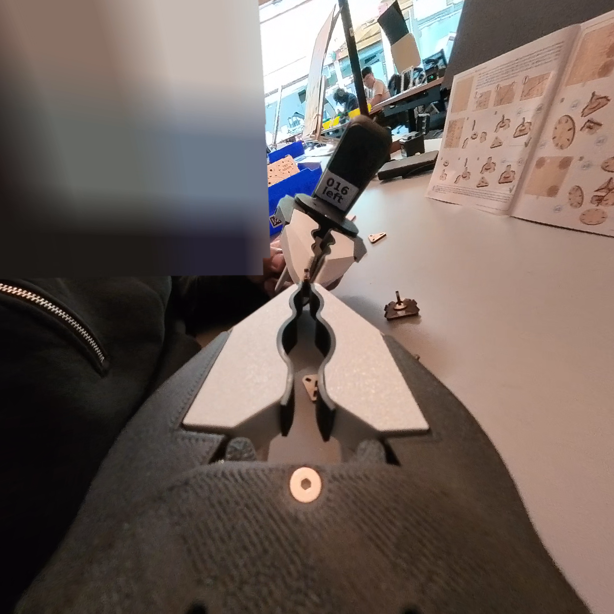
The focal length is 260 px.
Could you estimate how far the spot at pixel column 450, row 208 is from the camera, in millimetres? Roughly 400 mm.
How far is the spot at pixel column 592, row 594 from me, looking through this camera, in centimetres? Roughly 9.9 cm.
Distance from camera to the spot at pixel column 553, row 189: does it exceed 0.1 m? yes
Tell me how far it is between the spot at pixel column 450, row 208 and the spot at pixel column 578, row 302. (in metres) Around 0.253 m, point to point.
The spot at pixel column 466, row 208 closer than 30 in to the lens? yes
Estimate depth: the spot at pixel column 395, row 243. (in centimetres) About 37.9 cm from the camera.
